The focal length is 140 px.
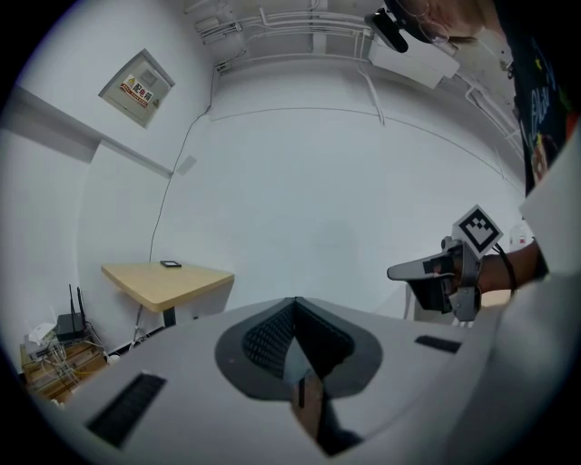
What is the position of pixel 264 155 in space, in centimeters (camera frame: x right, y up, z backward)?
(-21.7, 58.2, -96.1)

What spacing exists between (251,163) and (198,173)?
0.511 meters

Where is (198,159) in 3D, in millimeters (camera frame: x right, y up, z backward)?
(-862, 660, -1021)

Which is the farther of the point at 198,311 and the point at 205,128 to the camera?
the point at 205,128

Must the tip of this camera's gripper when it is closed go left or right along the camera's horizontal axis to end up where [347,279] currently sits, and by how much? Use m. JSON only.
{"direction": "right", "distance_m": 0.343}

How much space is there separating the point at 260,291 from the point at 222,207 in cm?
66.4

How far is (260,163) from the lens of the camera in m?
0.958

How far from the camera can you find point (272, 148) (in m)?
0.961

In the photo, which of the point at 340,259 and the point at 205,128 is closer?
the point at 340,259

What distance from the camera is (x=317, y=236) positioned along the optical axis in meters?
0.874

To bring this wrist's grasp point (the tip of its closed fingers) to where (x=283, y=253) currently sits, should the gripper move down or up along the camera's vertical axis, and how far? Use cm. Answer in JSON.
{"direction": "down", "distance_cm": 9.2}

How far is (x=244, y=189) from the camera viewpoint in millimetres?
951

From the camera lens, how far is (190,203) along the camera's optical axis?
0.980 m

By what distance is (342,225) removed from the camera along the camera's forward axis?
2.835ft

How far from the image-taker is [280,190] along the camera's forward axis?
92.6 centimetres

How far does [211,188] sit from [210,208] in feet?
0.553

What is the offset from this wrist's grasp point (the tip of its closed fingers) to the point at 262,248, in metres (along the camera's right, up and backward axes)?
(-0.209, -0.059, -0.789)

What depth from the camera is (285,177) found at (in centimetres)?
93.1

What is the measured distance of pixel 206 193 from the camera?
3.201 ft

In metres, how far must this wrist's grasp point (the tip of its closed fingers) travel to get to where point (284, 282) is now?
0.807

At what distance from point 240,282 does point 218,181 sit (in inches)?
31.42

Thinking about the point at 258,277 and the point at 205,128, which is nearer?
the point at 258,277

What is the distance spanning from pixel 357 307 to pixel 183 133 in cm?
201.7

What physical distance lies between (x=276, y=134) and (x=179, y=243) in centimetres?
120.0

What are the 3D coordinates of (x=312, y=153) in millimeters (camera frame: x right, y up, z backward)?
(146, 573, -927)
